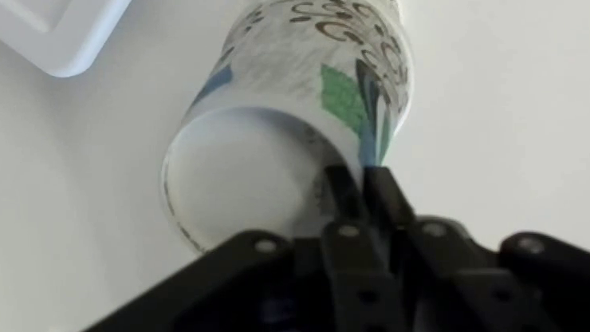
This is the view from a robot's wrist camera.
Prompt: Less than 4 inches between the lens and the held cup seen at <292, 58>?
[A] No
[B] Yes
Response: A

Prompt: If I'm looking through this camera, how far away is the spot at pixel <497, 313>?
[A] 3.8 inches
[B] 2.2 inches
Response: A

Prompt: Looking at this photo, what's the depth of the spot at pixel <538, 66>?
[A] 28.1 inches
[B] 16.2 inches
[C] 5.3 inches
[D] 9.3 inches
Response: B

Prompt: Distance of the held cup seen at <292, 58> relative to the spot at pixel <226, 121>?
[A] 1.4 inches
[B] 0.9 inches
[C] 0.6 inches
[D] 2.0 inches
Response: A

Prompt: How much distance separates the camera from the spot at pixel <564, 171>?
[A] 4.1 inches
[B] 2.0 inches
[C] 8.4 inches
[D] 17.2 inches
Response: D

Prompt: Estimate the depth separation of the spot at pixel <97, 59> relative to the spot at pixel <226, 121>.
[A] 20.4 inches
[B] 5.9 inches
[C] 11.0 inches
Response: C

Prompt: From the camera's viewpoint, is the spot at pixel <478, 278> closer in than the spot at pixel <206, 20>?
[A] No
[B] Yes
Response: B

